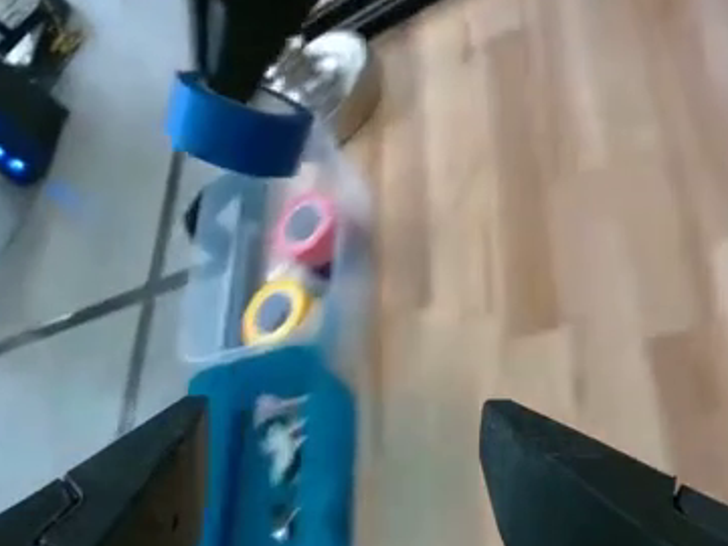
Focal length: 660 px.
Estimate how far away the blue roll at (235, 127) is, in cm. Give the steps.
Actual span ≈ 5.9 cm
Opposite edges: (169, 110), (303, 146)
Span in the image = √((303 - 169)² + (146 - 110)²) = 139 px
Depth = focal length × actual span / span in the image = 660 × 5.9 / 139 = 28.0 cm
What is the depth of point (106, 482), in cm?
7.5
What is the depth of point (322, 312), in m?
0.48
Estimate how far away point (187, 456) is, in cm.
9.0
